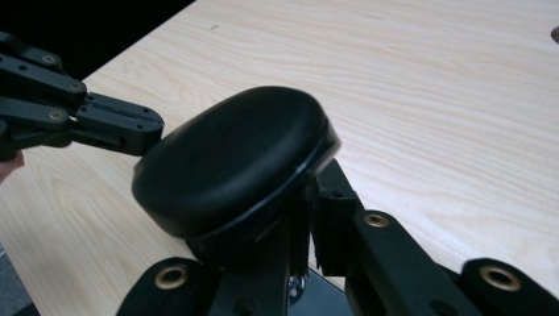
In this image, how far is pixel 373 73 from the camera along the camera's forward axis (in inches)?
12.89

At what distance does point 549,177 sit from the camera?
0.221 meters

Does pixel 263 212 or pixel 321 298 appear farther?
pixel 321 298

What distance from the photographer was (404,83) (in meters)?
0.309

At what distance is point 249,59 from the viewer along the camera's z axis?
38.7cm

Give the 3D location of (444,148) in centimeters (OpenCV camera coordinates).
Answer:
(14.7, -0.9, 25.3)

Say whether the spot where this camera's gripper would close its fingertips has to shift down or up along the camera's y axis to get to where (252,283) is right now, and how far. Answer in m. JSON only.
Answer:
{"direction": "down", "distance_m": 0.017}

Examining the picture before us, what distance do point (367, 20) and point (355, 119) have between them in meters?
0.185

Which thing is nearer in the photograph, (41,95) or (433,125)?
(41,95)

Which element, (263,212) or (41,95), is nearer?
(263,212)

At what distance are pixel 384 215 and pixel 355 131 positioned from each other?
0.217 metres

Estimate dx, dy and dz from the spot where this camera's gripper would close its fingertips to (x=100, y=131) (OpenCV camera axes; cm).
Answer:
(-10.1, -2.0, 3.6)

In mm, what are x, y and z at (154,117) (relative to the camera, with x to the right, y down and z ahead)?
(-69, -22, 159)

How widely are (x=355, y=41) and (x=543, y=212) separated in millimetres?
267

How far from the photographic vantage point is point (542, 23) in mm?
324

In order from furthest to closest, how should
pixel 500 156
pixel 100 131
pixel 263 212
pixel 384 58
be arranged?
pixel 384 58
pixel 500 156
pixel 100 131
pixel 263 212

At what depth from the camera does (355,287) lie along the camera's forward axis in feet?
0.239

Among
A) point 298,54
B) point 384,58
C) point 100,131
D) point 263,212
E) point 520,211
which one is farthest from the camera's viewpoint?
point 298,54

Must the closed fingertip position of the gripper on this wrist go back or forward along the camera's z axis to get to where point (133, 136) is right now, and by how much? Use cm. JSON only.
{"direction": "forward", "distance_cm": 3.8}

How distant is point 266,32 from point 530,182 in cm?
35.7

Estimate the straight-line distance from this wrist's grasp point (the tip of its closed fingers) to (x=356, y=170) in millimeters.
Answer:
157

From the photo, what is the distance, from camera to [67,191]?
30.6 cm

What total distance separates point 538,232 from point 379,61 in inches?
8.88

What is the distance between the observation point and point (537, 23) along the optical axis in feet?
1.068

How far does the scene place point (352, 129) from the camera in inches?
11.19

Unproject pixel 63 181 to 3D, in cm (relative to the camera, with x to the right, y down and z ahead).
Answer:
(-24.0, 2.6, 31.7)

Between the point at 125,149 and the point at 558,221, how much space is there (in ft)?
0.951
